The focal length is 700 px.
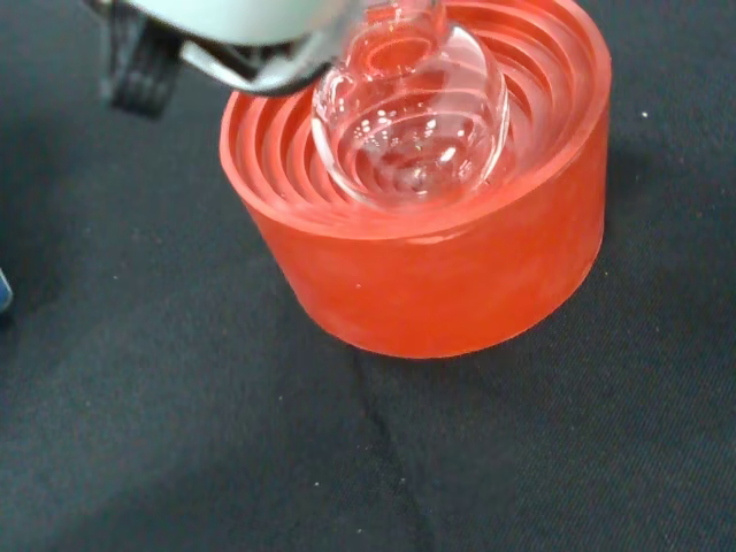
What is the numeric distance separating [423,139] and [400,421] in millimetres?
68

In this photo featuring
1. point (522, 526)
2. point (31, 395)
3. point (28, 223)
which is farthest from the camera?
point (28, 223)

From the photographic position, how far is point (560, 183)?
0.15 metres

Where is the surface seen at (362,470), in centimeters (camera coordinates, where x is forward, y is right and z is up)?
(16.6, -0.2, -4.6)

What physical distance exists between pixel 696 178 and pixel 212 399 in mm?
144

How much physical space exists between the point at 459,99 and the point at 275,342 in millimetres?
82

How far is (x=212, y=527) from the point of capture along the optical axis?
166mm

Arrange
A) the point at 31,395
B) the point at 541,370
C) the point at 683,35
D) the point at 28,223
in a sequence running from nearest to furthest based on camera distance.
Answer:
1. the point at 541,370
2. the point at 31,395
3. the point at 683,35
4. the point at 28,223

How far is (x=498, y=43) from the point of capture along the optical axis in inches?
7.25

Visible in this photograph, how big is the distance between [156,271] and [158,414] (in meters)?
0.05

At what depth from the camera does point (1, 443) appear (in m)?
0.20

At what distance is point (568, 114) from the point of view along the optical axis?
0.16 metres

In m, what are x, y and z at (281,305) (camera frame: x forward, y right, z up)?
(0.203, -0.026, -0.008)

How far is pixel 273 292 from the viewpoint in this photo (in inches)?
8.13

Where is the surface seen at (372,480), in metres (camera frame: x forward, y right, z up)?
(0.164, 0.000, -0.047)

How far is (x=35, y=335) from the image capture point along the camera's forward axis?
0.717 ft

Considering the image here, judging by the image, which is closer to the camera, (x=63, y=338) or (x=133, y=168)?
(x=63, y=338)

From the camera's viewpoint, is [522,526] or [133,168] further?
[133,168]

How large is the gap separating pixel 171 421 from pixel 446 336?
77 mm

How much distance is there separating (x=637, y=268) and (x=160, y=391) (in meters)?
0.13

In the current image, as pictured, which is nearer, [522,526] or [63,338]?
[522,526]

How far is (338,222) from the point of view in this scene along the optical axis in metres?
0.15

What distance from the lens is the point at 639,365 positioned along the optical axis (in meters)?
0.17
